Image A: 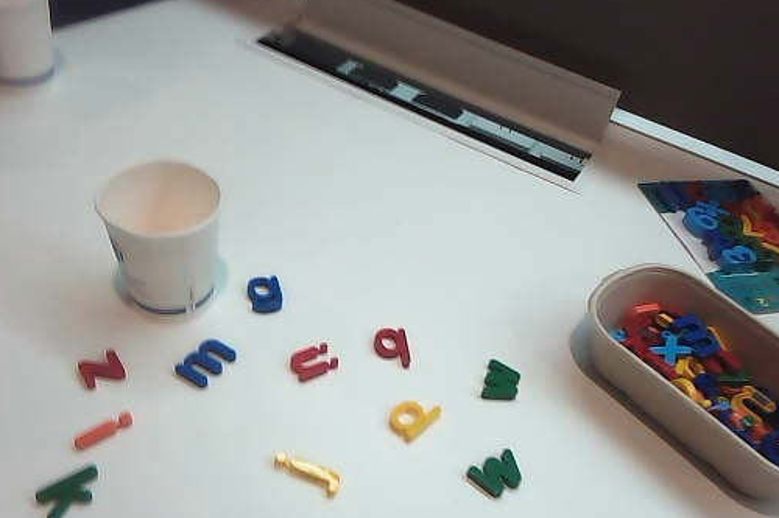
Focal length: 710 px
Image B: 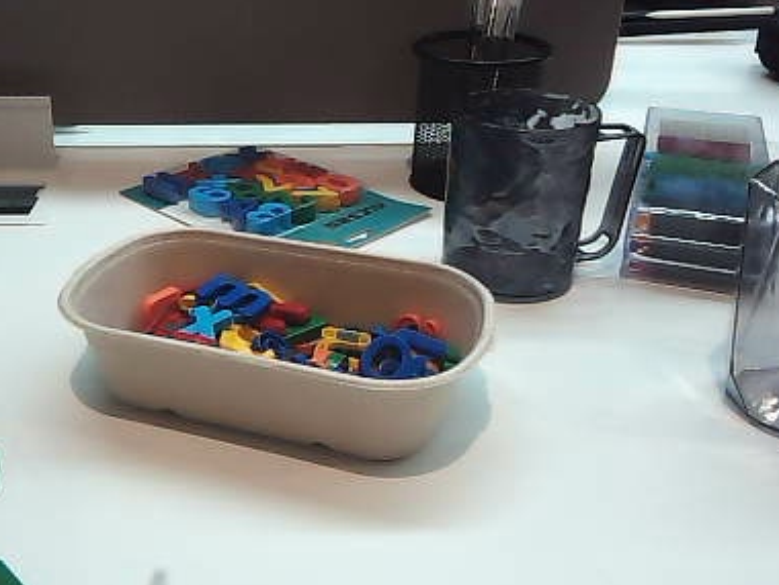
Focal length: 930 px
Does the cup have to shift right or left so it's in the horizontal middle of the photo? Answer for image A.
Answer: right
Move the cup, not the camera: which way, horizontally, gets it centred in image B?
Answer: left
